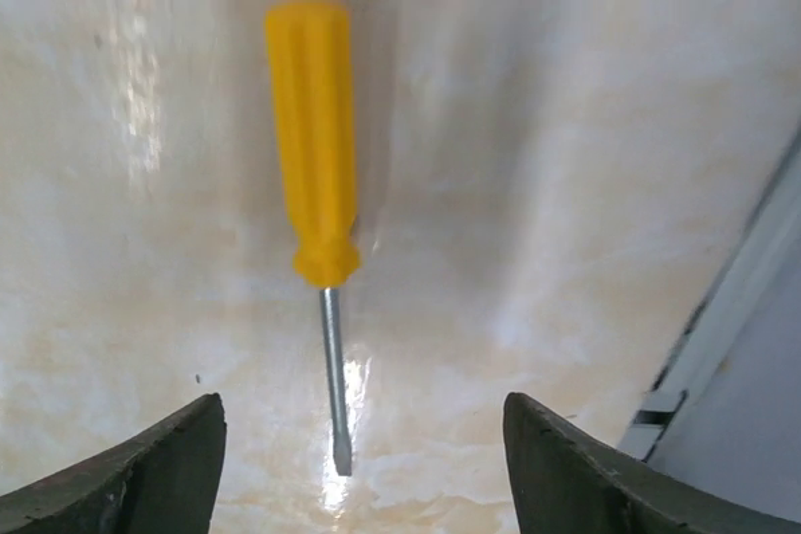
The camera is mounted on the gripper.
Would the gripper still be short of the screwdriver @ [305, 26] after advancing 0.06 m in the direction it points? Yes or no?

No.

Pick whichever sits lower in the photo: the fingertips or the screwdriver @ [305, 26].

The fingertips.

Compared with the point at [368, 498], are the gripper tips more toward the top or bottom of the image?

Top.

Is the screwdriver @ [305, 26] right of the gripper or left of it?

Left.

